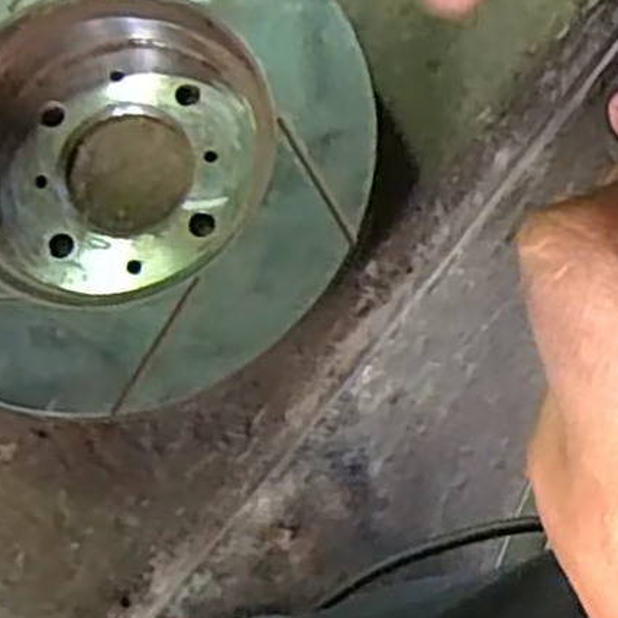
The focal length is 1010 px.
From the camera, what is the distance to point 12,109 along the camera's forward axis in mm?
534

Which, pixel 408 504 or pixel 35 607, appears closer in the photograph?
pixel 35 607

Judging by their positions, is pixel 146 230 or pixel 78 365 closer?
pixel 78 365

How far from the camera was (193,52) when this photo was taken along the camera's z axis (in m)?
0.531

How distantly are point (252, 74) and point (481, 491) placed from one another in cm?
34.7

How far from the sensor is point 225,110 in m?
0.517

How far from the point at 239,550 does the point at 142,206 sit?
0.931 ft

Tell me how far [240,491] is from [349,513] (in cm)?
19.7

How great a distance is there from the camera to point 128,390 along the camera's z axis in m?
0.451

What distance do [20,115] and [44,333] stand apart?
0.432 ft

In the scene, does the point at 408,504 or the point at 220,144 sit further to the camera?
the point at 408,504

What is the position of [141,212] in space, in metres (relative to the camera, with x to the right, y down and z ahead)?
(-0.084, -0.049, 0.519)

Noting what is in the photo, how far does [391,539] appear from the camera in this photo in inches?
27.18

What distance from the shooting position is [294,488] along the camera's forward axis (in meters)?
0.703

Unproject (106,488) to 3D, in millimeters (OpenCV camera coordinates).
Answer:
(-95, 85, 490)

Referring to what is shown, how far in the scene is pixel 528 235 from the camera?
13.3 centimetres

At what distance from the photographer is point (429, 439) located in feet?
2.311

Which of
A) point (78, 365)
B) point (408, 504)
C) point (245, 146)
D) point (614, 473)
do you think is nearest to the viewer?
point (614, 473)

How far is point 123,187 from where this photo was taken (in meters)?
0.523

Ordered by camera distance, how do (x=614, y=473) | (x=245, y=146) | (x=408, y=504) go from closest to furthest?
(x=614, y=473) < (x=245, y=146) < (x=408, y=504)

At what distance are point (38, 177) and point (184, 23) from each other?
107mm

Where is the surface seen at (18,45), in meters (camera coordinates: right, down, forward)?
(-0.142, -0.129, 0.513)

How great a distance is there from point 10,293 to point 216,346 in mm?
98
